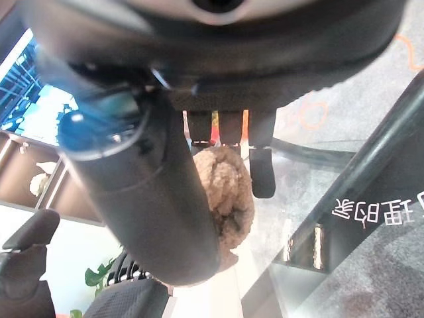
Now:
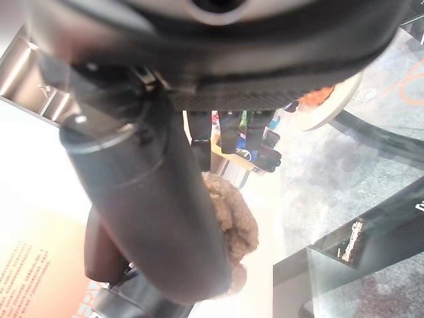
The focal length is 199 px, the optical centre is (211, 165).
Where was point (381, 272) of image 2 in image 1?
[341, 273]
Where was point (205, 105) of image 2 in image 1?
on the gripper
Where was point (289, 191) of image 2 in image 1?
hidden
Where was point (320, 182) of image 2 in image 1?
[272, 200]
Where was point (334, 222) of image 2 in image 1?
[293, 236]
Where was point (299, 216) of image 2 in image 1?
[262, 237]
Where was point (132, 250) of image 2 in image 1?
on the gripper
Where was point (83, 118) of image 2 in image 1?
on the gripper
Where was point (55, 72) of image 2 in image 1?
on the gripper
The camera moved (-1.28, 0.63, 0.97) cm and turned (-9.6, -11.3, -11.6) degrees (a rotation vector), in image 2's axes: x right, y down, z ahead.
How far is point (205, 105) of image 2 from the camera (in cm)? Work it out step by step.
Match in image 1: it moves with the camera, so can't triangulate
Estimated depth ≈ 6.9 cm
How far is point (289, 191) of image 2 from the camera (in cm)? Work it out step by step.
Match in image 1: hidden, so can't triangulate
Estimated depth ≈ 46.4 cm
